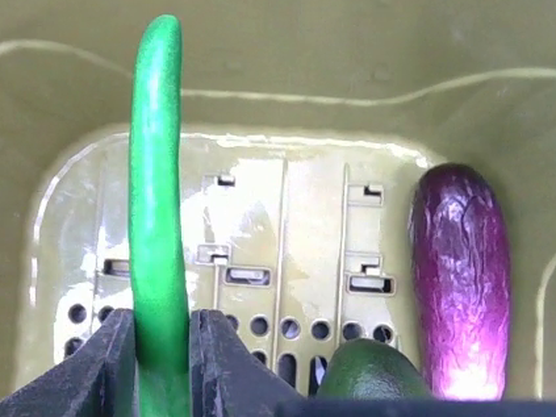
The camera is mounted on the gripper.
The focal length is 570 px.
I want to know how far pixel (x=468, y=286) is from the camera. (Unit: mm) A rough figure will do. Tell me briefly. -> Around 266 mm.
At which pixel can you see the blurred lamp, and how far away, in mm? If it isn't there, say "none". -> none
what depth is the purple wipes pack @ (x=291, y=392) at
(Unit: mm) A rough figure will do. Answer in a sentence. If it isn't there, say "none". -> none
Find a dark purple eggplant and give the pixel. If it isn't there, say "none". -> (x=460, y=279)
